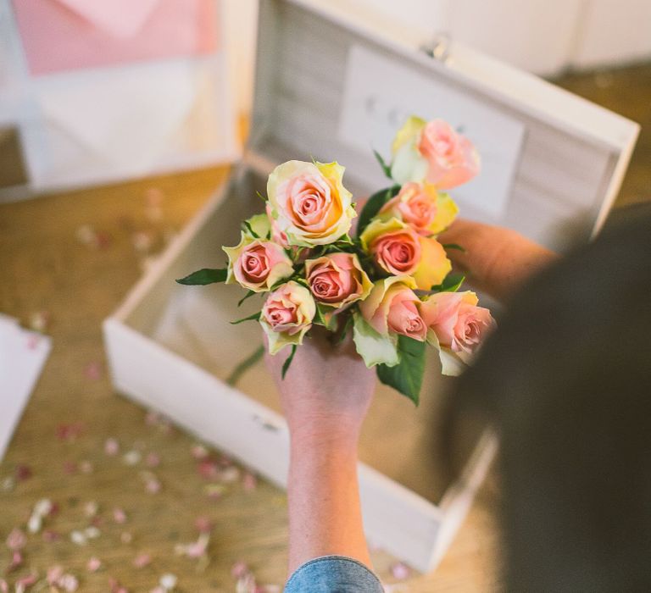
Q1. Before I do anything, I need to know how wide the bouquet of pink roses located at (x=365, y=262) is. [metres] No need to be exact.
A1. 0.20 m wide.

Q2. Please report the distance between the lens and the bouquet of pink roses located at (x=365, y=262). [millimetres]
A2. Depth: 916 mm.

